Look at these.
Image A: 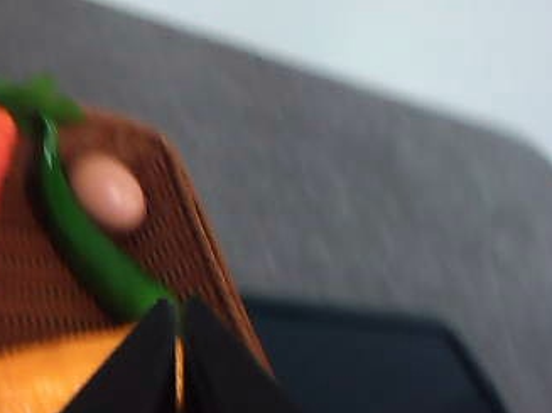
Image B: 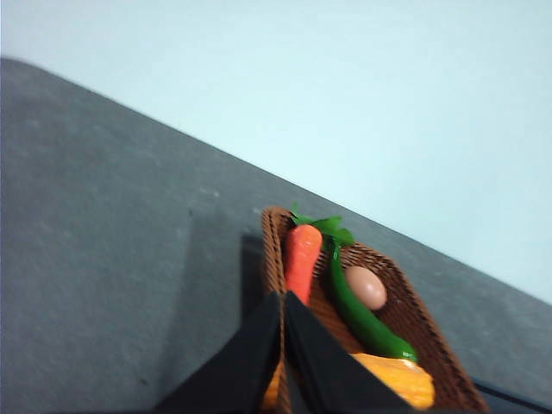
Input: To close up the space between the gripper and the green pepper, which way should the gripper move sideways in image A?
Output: left
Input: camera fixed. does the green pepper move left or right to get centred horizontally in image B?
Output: left
